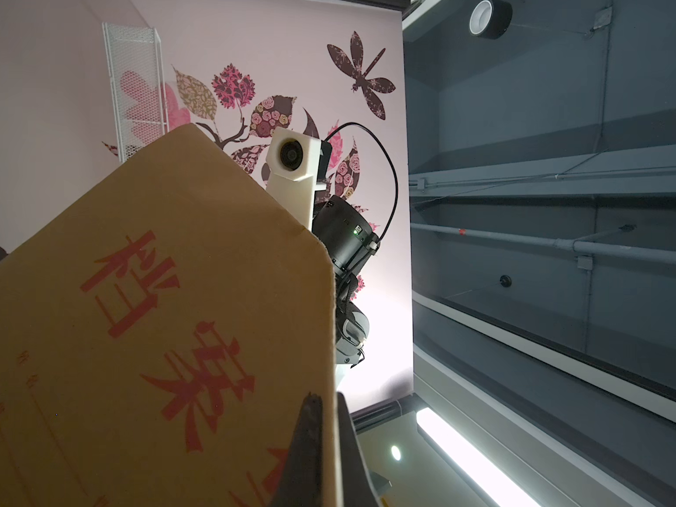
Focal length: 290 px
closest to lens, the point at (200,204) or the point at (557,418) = point at (200,204)
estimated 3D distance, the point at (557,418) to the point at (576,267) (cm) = 103.3
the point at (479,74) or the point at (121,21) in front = point at (121,21)
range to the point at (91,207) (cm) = 14.2
